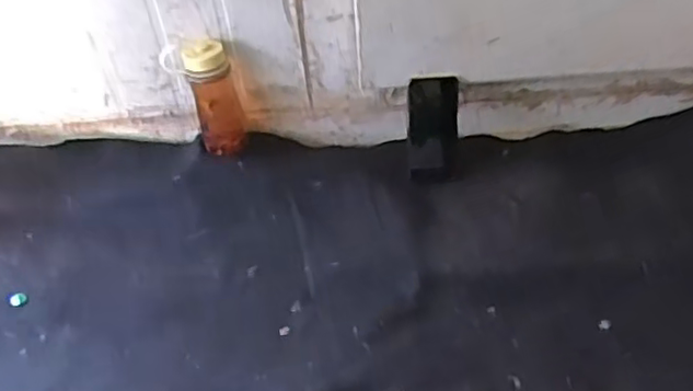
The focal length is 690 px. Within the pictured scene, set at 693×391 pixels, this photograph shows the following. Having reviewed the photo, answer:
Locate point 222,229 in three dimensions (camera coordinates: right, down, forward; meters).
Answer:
(-0.196, 0.054, 1.099)

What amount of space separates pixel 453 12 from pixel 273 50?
288 mm

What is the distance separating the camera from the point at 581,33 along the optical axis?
1.029 m

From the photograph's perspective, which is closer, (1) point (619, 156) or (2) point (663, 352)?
(2) point (663, 352)

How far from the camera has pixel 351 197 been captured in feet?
3.577

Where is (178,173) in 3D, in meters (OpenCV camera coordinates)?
(-0.270, -0.035, 1.119)

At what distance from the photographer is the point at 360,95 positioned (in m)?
1.153

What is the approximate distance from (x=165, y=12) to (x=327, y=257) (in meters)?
0.441

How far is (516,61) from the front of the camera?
1066mm

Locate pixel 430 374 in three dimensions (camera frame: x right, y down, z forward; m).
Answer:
(0.109, 0.230, 0.886)

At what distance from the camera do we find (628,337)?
35.68 inches

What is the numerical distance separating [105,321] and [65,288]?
103 millimetres

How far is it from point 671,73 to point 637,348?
471 mm

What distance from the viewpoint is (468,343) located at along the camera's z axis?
92.0 centimetres

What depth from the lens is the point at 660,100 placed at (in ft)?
3.757

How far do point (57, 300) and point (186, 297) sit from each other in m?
0.199

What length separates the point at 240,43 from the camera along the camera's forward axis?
1074mm

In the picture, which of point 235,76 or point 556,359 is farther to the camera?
point 235,76

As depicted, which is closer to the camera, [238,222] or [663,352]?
[663,352]

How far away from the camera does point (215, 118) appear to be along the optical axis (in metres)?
1.100

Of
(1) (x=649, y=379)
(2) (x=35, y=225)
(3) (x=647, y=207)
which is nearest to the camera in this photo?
(1) (x=649, y=379)

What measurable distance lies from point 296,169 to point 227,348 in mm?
322

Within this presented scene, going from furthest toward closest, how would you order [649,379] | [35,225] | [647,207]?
[35,225], [647,207], [649,379]
